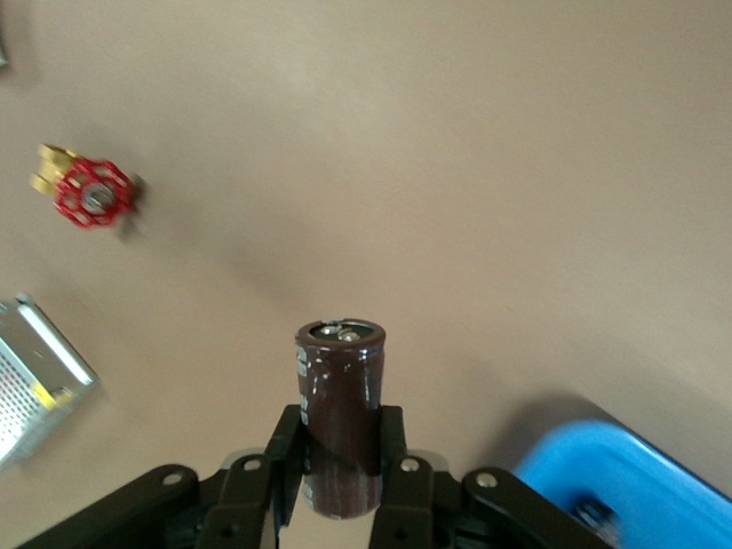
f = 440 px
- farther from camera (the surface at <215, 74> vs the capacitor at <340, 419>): surface at <215, 74>
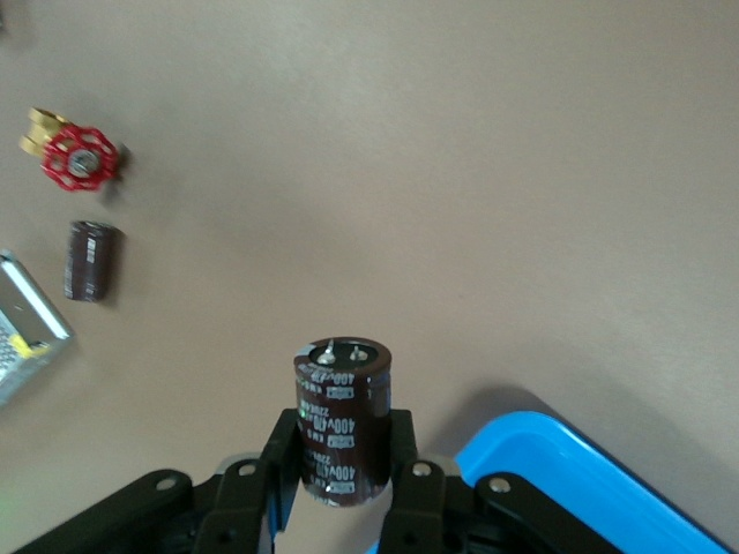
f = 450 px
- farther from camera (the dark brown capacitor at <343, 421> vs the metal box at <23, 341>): metal box
